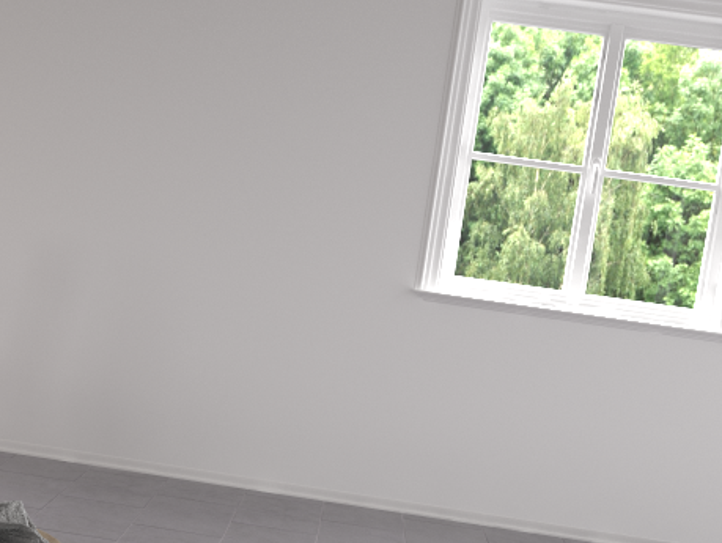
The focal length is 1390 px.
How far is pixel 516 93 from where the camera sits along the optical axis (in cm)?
551

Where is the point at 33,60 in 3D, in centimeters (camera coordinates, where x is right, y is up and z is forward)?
(-125, 81, 532)

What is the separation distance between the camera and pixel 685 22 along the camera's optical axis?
18.0ft

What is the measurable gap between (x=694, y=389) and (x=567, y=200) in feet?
2.85

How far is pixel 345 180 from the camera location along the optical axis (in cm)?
532

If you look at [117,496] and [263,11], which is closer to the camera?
[117,496]

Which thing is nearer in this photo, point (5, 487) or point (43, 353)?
point (5, 487)

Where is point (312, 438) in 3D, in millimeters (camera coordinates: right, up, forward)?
(-188, -643, 5353)

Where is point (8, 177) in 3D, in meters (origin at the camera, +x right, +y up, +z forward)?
(-1.36, 0.37, 5.34)

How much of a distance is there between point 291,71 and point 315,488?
1594 millimetres

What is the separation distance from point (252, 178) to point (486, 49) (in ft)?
3.40

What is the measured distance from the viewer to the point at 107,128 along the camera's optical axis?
533cm

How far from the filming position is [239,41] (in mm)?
5308

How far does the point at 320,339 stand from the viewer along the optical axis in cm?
534

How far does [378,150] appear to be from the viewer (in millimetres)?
5316

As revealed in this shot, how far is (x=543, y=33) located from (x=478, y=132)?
0.45 metres

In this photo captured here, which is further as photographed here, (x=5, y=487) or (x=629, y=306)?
(x=629, y=306)

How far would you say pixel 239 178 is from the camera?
17.5ft

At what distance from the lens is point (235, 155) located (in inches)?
210

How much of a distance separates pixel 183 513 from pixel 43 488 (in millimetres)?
513

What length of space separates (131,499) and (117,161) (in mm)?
1322
